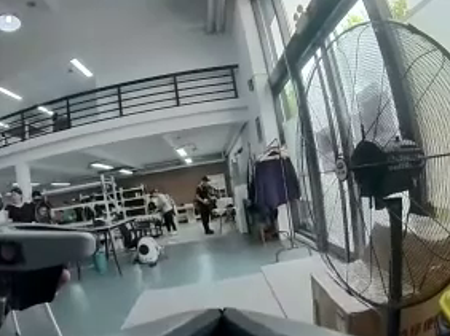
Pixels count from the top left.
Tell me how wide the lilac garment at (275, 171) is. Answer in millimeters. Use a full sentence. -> The real width of the lilac garment at (275, 171) is roughly 623 mm.
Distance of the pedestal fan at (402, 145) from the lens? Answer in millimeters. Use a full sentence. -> The pedestal fan at (402, 145) appears at a camera distance of 584 mm.
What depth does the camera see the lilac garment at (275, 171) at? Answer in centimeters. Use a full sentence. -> From the lens, the lilac garment at (275, 171) is about 321.0 cm away.
